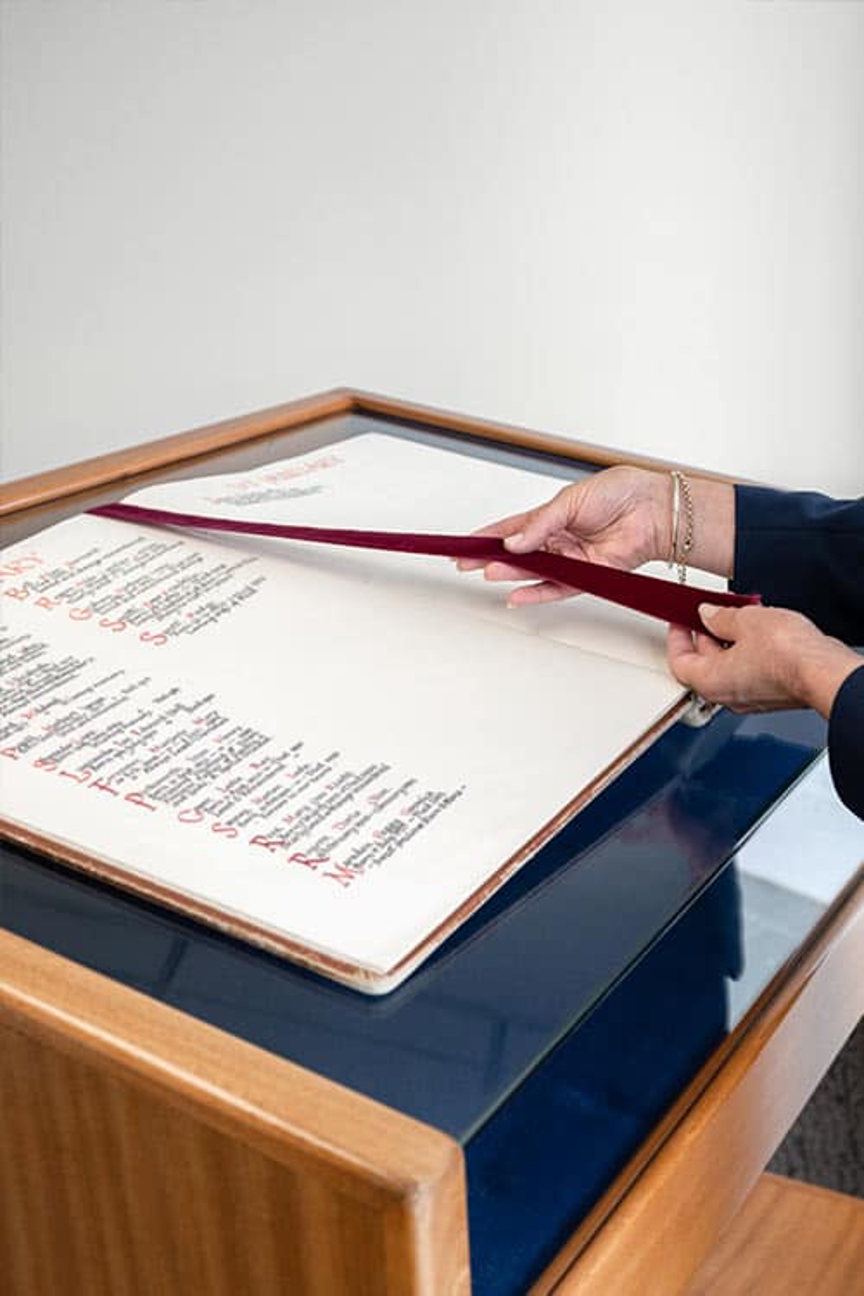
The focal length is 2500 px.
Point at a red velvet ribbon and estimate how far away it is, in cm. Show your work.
Location: (469, 546)
Opposite edges: (90, 510), (759, 598)
Apparent span = √((759 − 90)² + (598 − 510)²) = 675 px
Actual span ≈ 38.7 cm
Depth = focal length × actual span / apparent span = 2500 × 38.7 / 675 = 143.3 cm
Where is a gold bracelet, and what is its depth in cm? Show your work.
Location: (686, 538)
Opposite edges: (681, 472), (681, 583)
Apparent span = 583 − 472 = 111 px
Actual span ≈ 6.9 cm
Depth = focal length × actual span / apparent span = 2500 × 6.9 / 111 = 155.4 cm
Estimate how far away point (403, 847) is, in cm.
120.2
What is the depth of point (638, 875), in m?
1.234
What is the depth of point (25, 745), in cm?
128.2
